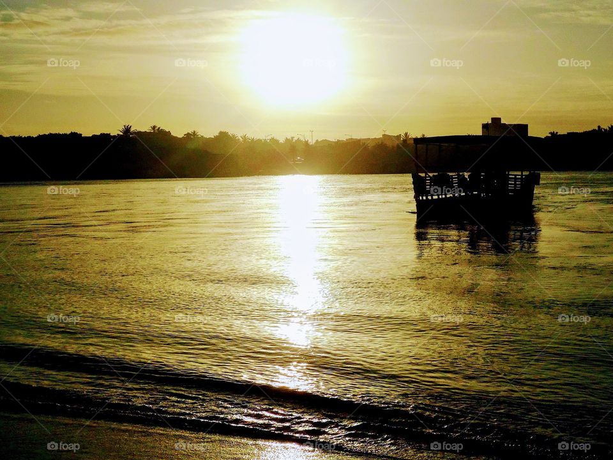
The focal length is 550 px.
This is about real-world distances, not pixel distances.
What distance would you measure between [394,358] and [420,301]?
420cm

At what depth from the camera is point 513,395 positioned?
707cm

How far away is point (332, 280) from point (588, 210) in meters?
34.8

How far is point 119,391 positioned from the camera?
7.22 meters

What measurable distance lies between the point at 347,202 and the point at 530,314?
162 feet

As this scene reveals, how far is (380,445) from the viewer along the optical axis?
224 inches

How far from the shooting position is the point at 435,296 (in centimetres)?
1305

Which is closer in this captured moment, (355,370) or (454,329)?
(355,370)

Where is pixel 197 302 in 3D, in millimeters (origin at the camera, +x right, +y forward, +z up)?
(-2482, 12625, -1653)

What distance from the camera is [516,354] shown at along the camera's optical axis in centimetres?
878

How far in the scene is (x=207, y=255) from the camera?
2058 centimetres

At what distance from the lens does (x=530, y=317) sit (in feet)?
36.6

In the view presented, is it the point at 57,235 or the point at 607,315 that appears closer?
the point at 607,315

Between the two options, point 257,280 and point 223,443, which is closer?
point 223,443

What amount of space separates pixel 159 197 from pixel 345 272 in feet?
192

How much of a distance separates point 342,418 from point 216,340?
3.75m

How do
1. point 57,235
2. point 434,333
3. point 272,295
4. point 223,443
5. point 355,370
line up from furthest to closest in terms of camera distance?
point 57,235
point 272,295
point 434,333
point 355,370
point 223,443

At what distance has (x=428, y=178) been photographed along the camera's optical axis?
37312mm

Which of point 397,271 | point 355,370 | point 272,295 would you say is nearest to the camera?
point 355,370

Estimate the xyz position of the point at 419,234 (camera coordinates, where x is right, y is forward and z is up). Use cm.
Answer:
(552, 2698, -23)

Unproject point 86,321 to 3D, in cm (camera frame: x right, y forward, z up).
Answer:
(-443, 1115, -183)

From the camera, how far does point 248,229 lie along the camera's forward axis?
30547 mm

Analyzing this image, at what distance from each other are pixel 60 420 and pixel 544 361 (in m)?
6.78
